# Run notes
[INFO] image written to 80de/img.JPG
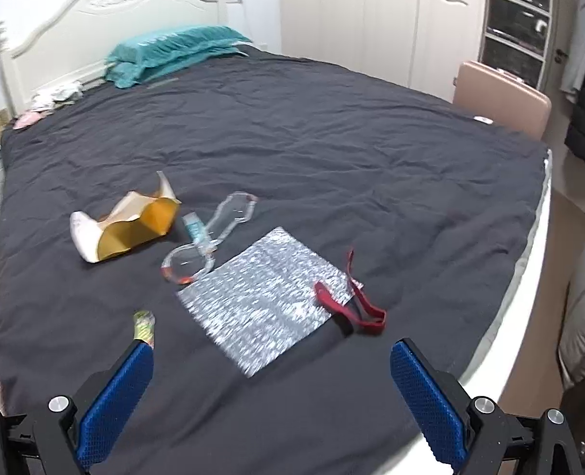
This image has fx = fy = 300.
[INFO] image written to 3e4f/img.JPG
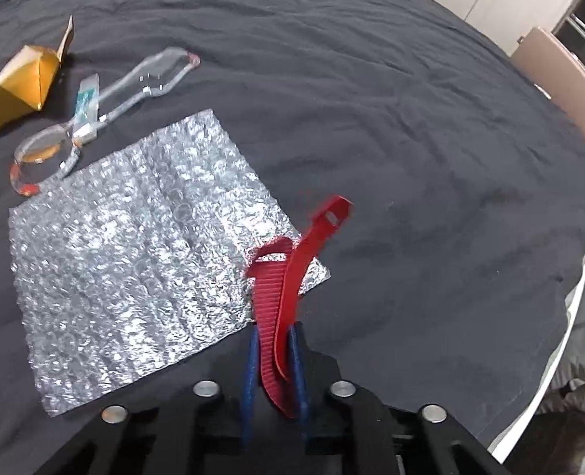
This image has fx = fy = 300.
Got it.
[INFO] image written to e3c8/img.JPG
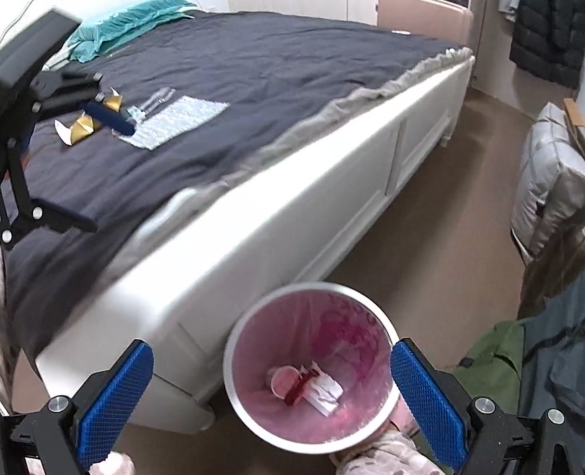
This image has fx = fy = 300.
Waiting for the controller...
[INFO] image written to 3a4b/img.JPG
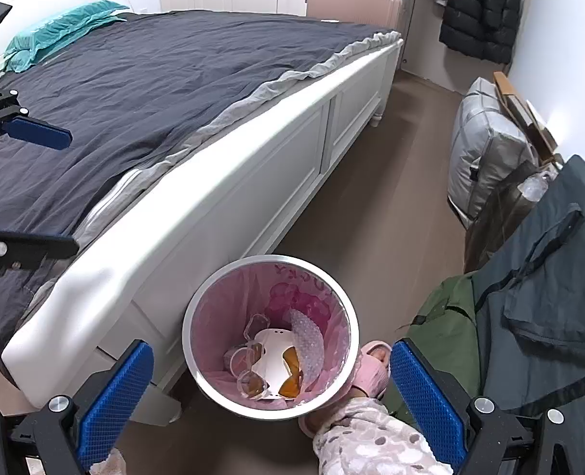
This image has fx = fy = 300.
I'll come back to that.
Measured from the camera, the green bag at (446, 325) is 478 mm away.
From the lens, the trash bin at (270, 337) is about 571 mm away.
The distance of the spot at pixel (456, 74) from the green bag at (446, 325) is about 2190 mm.
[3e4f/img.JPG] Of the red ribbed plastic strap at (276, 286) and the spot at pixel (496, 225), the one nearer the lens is the red ribbed plastic strap at (276, 286).
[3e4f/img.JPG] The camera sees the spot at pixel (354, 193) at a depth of 170 mm.
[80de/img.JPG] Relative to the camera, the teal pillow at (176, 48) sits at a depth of 1240 mm.
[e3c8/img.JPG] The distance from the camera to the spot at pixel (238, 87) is 491 mm.
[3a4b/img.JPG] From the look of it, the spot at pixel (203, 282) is 453 mm from the camera.
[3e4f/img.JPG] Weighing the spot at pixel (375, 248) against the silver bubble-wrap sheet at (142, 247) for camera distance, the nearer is the silver bubble-wrap sheet at (142, 247).
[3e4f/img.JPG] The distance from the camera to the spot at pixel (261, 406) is 103 mm.
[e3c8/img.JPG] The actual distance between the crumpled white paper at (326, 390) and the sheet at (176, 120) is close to 570 mm.
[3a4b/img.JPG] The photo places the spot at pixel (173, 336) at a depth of 427 mm.
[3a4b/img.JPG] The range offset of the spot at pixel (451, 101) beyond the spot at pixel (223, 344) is 1244 mm.
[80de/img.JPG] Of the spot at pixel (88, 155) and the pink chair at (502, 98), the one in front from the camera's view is the spot at pixel (88, 155).
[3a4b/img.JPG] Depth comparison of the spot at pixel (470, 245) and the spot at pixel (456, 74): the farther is the spot at pixel (456, 74).
